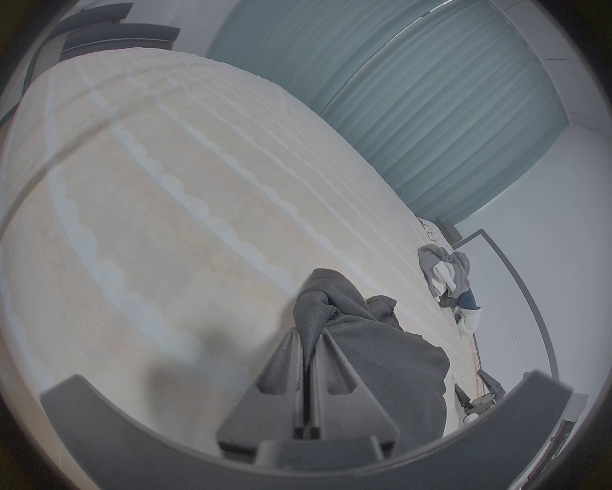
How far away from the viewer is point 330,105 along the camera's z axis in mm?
1158

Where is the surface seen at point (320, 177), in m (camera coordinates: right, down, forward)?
(0.027, -0.125, 0.290)

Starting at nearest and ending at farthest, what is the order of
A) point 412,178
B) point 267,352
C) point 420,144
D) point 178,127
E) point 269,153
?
point 267,352
point 178,127
point 269,153
point 420,144
point 412,178

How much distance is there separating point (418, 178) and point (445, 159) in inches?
12.08

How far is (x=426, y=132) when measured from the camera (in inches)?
40.43

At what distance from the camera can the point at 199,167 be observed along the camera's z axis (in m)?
0.132

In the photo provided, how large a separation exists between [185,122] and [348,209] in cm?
28.2

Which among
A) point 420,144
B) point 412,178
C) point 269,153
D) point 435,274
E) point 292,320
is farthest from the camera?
point 412,178

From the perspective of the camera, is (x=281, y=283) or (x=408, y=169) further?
(x=408, y=169)

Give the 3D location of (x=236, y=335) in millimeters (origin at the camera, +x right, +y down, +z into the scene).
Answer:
(-41, 54, 87)

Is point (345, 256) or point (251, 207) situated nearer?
point (251, 207)

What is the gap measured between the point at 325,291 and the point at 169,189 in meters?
0.144

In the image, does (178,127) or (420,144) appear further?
(420,144)

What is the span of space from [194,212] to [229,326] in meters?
0.085

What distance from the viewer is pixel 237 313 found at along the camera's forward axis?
0.310 feet

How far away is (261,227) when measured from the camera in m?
0.144

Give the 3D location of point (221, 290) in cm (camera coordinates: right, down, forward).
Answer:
(-5.3, 2.9, 9.6)

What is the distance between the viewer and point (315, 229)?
0.193 meters

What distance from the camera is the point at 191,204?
0.361ft

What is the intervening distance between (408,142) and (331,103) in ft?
2.418

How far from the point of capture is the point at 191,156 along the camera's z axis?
5.18 inches

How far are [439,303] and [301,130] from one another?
0.655 metres

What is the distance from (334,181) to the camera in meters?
0.322
